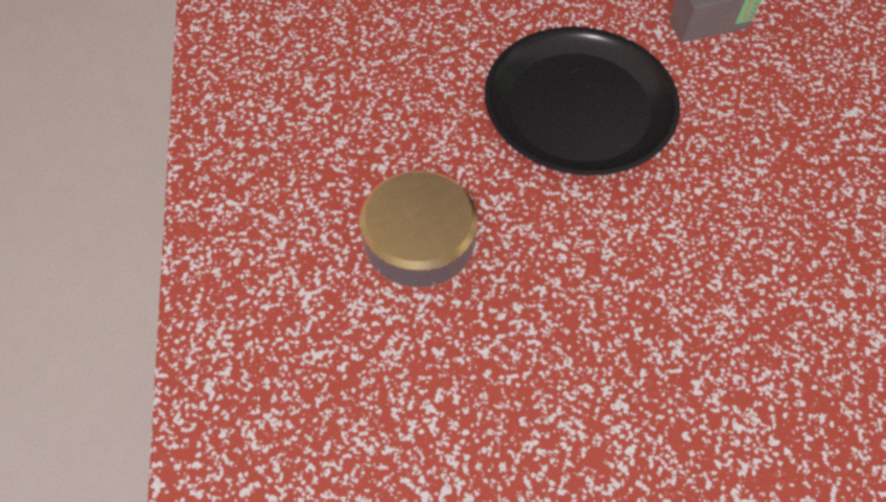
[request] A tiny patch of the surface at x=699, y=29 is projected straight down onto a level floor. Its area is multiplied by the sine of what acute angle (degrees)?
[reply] Around 0 deg.
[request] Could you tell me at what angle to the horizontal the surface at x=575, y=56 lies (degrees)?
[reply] Around 3 deg.
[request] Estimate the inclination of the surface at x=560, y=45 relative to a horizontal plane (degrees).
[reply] Around 26 deg.
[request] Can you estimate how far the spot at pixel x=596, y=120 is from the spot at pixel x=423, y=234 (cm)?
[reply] Around 19 centimeters.
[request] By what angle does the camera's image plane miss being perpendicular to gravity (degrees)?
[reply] Around 31 deg.
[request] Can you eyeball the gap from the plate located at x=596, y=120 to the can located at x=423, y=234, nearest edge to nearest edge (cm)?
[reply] Around 6 centimeters.
